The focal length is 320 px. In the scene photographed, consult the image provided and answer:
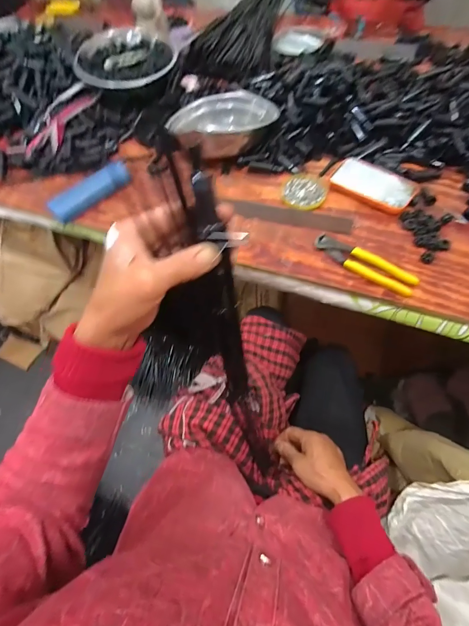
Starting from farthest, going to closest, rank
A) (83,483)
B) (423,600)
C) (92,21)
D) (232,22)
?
(92,21), (232,22), (423,600), (83,483)

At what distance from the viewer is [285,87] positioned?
68.2cm

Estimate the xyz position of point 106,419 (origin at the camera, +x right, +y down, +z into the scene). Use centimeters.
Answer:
(-12.5, 10.3, 30.5)

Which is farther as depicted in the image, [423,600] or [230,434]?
[230,434]

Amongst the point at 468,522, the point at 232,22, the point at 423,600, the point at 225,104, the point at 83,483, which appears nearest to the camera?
the point at 83,483

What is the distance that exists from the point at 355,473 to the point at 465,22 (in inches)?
79.81

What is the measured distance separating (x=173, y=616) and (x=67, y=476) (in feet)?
0.513

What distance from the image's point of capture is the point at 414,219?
0.550 m

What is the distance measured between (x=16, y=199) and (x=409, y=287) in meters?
0.783

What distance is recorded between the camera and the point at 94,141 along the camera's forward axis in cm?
67.9

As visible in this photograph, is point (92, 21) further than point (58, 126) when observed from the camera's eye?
Yes

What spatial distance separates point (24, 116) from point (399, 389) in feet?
4.501

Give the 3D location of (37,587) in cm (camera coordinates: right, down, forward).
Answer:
(-14.6, 20.3, 23.2)

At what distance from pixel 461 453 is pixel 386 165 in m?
0.618

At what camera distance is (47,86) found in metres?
0.746

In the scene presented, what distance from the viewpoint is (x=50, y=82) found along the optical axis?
2.456 feet

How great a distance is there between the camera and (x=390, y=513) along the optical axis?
50.8 cm

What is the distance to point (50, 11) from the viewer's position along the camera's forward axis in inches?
40.65

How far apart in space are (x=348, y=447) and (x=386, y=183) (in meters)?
0.479

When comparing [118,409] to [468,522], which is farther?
[468,522]

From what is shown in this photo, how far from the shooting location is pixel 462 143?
58.6cm

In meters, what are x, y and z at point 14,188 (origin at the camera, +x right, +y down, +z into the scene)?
(-0.474, -0.268, 0.675)

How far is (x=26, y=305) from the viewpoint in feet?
3.283
